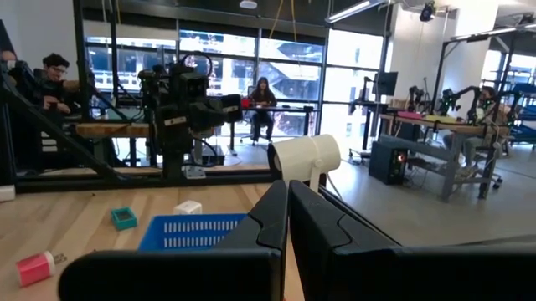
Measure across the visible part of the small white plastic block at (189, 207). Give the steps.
True span ≈ 5.1 cm
Endpoints: (174, 207), (201, 207)
Span in the image = 201 - 174 = 27 px
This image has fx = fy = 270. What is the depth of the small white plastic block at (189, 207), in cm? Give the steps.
Depth = focal length · true span / span in the image = 270 · 5.1 / 27 = 51.0 cm
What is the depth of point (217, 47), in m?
4.091
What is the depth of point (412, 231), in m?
2.227
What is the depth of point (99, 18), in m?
3.359
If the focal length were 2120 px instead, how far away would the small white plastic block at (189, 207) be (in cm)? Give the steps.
Depth = focal length · true span / span in the image = 2120 · 5.1 / 27 = 400.4 cm
